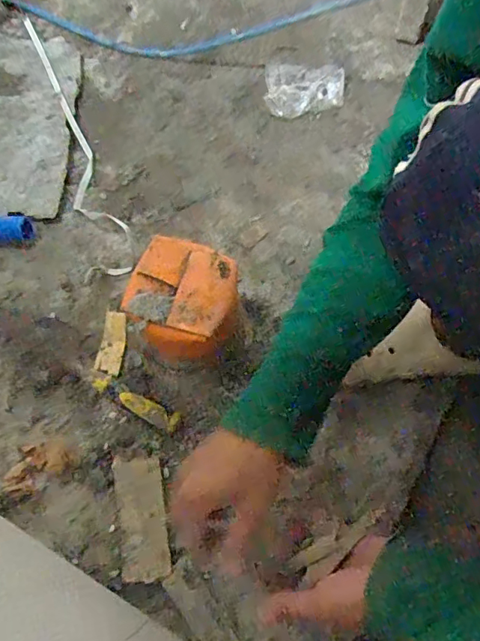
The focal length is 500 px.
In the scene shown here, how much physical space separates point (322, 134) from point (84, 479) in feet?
1.915

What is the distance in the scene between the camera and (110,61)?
0.825m

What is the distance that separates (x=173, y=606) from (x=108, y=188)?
537 mm

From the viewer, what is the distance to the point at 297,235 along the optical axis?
2.282 ft

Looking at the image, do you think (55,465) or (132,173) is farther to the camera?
(132,173)

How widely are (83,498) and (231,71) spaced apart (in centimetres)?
66.7

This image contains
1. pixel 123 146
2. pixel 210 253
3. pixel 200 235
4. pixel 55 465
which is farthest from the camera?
pixel 123 146

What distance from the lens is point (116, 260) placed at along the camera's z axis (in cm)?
66.6

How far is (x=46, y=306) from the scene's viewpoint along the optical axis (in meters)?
0.642

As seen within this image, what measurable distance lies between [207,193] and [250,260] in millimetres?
127

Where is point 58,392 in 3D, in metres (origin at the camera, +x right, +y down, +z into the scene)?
(-0.215, 0.085, 0.595)

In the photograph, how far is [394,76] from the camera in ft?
2.608

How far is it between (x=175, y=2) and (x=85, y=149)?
38.0cm

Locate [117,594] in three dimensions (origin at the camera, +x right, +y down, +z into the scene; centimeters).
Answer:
(-12.3, 27.6, 50.3)

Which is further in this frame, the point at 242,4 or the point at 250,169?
the point at 242,4

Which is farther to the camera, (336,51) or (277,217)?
(336,51)

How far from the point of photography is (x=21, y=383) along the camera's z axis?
597 mm

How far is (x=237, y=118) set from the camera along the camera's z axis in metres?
0.776

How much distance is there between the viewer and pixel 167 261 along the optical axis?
1.601 ft

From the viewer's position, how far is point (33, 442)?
1.886 feet

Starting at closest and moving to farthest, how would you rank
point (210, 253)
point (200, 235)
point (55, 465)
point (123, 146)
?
1. point (210, 253)
2. point (55, 465)
3. point (200, 235)
4. point (123, 146)

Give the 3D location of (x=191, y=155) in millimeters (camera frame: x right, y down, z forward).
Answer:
(-71, -242, 747)

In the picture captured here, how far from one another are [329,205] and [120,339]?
35.0cm
